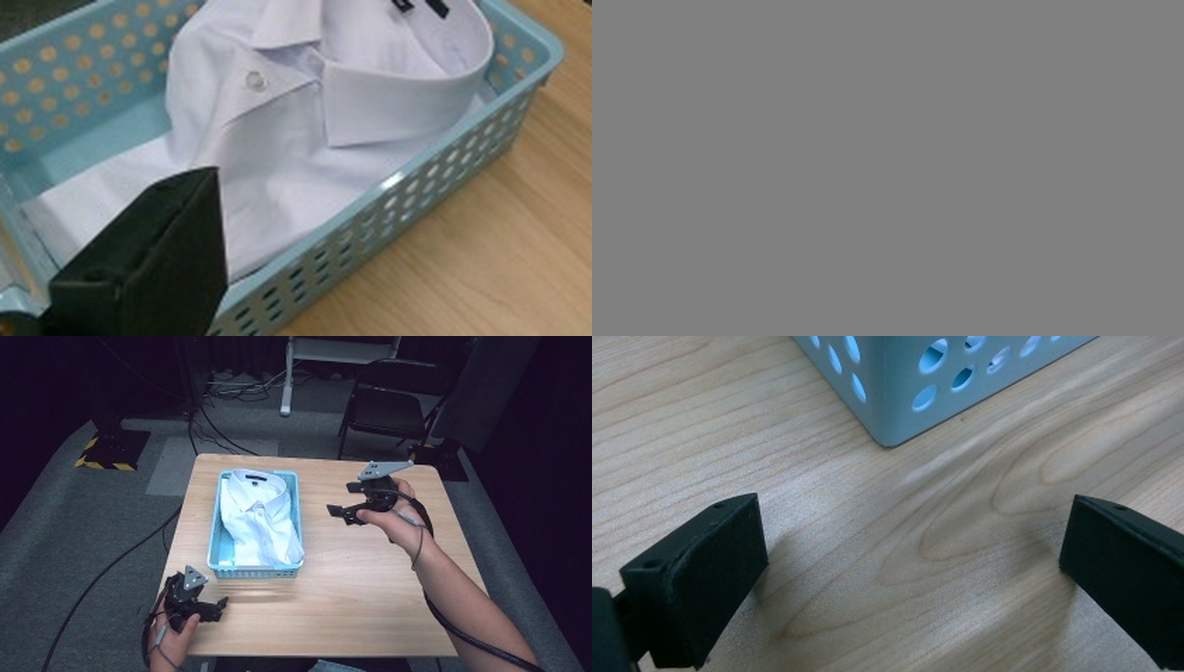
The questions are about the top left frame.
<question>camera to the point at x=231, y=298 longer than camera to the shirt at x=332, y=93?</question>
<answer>No.</answer>
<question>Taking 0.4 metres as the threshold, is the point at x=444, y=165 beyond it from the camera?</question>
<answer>No.</answer>
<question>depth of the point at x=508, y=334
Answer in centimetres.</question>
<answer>28.9 centimetres.</answer>
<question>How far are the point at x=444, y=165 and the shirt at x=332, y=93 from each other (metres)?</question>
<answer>0.077 metres.</answer>
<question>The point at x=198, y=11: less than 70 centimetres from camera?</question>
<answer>Yes.</answer>
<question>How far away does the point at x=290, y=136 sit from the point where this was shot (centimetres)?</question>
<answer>31.6 centimetres.</answer>
